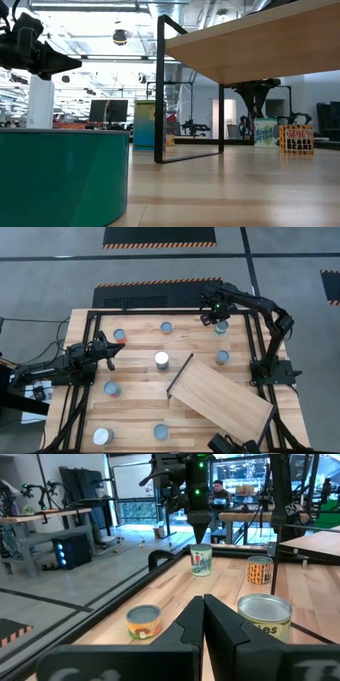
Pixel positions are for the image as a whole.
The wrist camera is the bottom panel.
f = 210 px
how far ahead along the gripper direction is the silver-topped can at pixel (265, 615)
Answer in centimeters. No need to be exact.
12 cm.

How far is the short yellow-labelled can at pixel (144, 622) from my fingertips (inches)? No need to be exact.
11 in.

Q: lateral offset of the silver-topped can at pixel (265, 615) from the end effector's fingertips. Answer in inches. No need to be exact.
Right: 4 in.

